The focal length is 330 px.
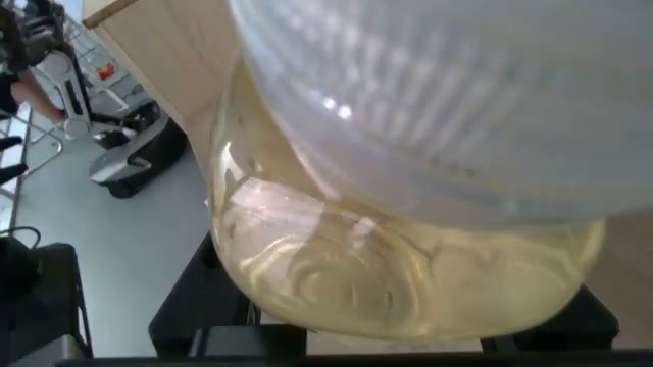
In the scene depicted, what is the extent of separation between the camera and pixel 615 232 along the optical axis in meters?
0.35

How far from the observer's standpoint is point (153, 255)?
5.008 ft

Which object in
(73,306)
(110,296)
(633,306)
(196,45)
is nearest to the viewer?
(633,306)

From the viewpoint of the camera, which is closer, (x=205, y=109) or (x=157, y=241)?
(x=205, y=109)

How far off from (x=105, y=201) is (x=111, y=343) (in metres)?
0.87

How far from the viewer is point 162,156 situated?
1.79 metres

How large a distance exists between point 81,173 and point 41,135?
84.5 centimetres

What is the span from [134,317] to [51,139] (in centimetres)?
194.9

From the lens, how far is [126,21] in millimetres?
636

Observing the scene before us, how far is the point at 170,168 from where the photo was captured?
188.6cm

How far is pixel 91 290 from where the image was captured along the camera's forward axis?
4.893 ft

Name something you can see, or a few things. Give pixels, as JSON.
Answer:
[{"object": "bottle", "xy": [408, 204]}]

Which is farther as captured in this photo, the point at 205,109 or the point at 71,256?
the point at 205,109

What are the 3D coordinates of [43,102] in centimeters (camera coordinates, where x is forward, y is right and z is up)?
(227.8, -193.4, 54.7)

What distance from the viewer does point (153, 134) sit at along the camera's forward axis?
1731 mm

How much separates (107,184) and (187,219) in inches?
19.72

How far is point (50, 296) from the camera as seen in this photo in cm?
51.4

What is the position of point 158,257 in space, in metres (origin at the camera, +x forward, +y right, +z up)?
(1.508, -0.754, -0.341)
